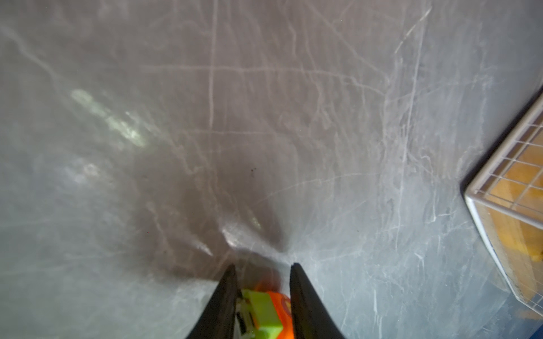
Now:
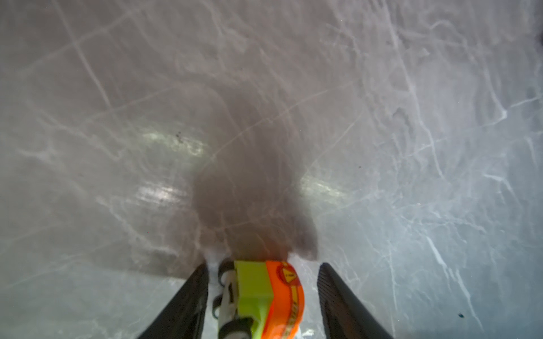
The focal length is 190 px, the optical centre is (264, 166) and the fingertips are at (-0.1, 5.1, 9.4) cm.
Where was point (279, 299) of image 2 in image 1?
[286, 331]
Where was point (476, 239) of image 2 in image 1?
[397, 296]
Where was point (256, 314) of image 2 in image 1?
out of view
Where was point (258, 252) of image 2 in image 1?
[264, 283]
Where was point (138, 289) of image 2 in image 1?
[135, 305]
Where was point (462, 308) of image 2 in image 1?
out of view
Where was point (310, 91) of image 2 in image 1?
[351, 171]
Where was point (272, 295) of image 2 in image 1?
[281, 328]
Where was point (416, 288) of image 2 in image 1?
[355, 328]
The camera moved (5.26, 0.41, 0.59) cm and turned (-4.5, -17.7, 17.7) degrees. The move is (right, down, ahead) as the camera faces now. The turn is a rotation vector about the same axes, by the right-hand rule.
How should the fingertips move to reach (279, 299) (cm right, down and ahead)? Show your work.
In image 1: (286, 331)
Lens distortion: small
Without the rotation = (286, 331) rotated by (4.5, 17.7, -17.7) degrees = (398, 301)
Parallax in x = 398 - 279 = 119 px
Pixels from centre = 398 - 264 = 134 px
Depth = (focal length * move right - pixels from centre * move ahead) / parallax = (190 * 5.26 - 134 * 0.59) / 119 = (999.4 - 79.06) / 119 = 920.34 / 119 = 7.7 cm
Right of the camera ~ 0.6 cm
Down from the camera ~ 5.1 cm
Offset = (right, down, depth) - fingertips = (0.6, 5.1, 7.7) - (-0.1, 5.1, 9.4) = (0.7, 0.0, -1.7) cm
Is that point where the fingertips would close? yes
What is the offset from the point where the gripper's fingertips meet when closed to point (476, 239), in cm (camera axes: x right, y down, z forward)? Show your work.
In image 1: (397, 296)
Lens distortion: small
Without the rotation = (397, 296) rotated by (4.5, 17.7, -17.7) degrees = (550, 248)
Parallax in x = 550 - 476 = 74 px
Pixels from centre = 550 - 264 = 286 px
Depth = (focal length * move right - pixels from centre * move ahead) / parallax = (190 * 5.26 - 286 * 0.59) / 74 = (999.4 - 168.74) / 74 = 830.66 / 74 = 11.2 cm
Right of the camera ~ 12.5 cm
Down from the camera ~ 4.1 cm
Offset = (right, down, depth) - fingertips = (12.5, 4.1, 11.2) - (-0.1, 5.1, 9.4) = (12.6, -1.0, 1.8) cm
Is that point where the fingertips would close? no
